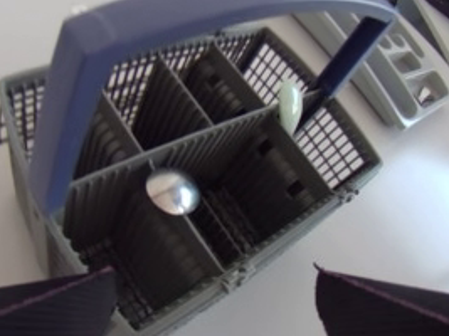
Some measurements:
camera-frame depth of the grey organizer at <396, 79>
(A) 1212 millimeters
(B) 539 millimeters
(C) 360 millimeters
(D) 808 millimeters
(B)
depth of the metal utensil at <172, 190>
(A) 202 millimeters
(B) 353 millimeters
(A)
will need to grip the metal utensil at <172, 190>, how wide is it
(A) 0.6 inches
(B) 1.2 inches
(B)
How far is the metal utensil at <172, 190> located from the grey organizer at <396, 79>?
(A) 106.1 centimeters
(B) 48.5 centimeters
(B)
